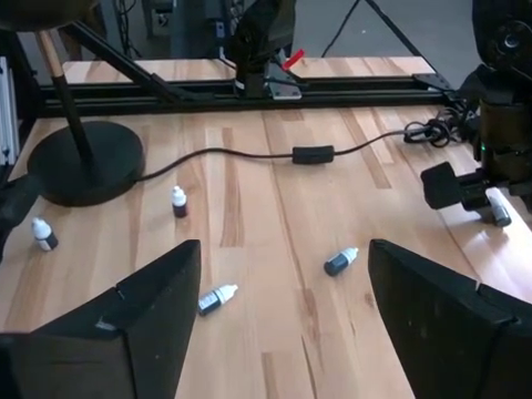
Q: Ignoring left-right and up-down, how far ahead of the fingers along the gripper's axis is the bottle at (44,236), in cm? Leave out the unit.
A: 26.8
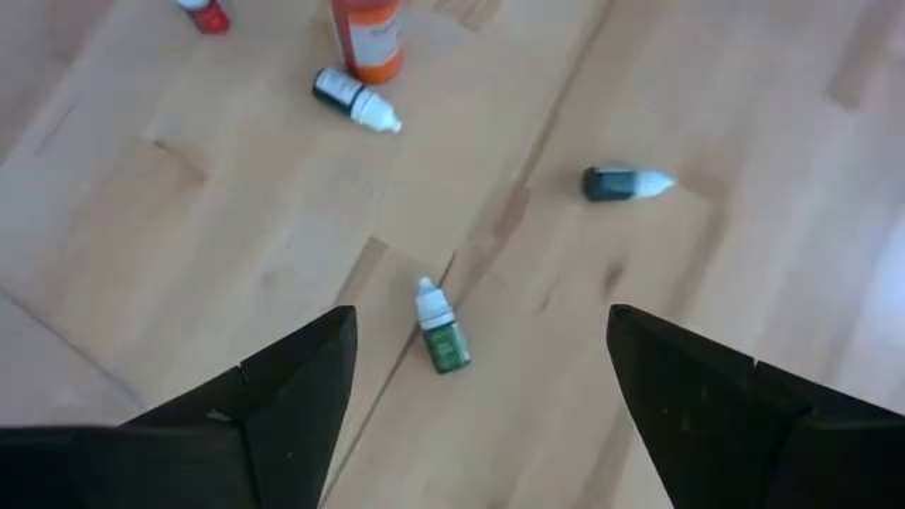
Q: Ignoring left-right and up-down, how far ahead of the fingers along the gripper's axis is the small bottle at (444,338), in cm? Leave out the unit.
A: 10.5
